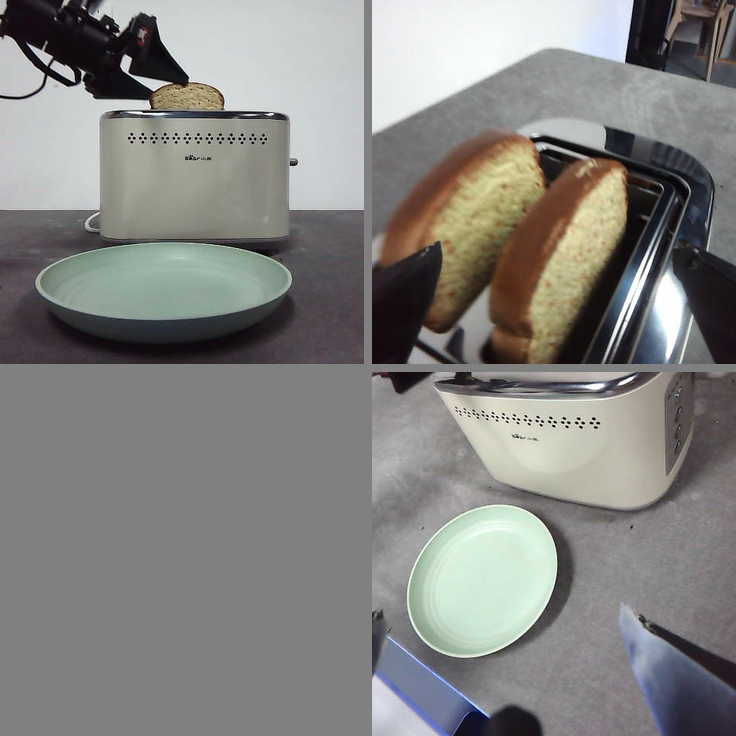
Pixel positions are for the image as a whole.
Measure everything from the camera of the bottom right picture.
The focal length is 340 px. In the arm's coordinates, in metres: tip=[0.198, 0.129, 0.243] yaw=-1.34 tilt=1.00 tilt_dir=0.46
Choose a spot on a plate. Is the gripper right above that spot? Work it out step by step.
Plate: at (421, 562)
Where the gripper would land: (588, 714)
Gap right in the image ≈ -0.193 m
Gap up in the image ≈ 0.188 m
Image right, in the arm's axes = (cos(yaw), sin(yaw)) = (cos(-1.34), sin(-1.34)) = (0.229, -0.973)
Image up, in the arm's axes = (-sin(yaw), cos(yaw)) = (0.973, 0.229)
Move = gap right × image right + gap up × image up = -0.193 × (0.229, -0.973) + 0.188 × (0.973, 0.229) = (0.139, 0.231) m
New position = tip + move = (0.198, 0.129) + (0.139, 0.231) = (0.337, 0.360) m
Length of the move = √(0.139² + 0.231²) = 0.270 m
Lined up (within 0.02 m)? 0.270 ≥ 0.02, so no
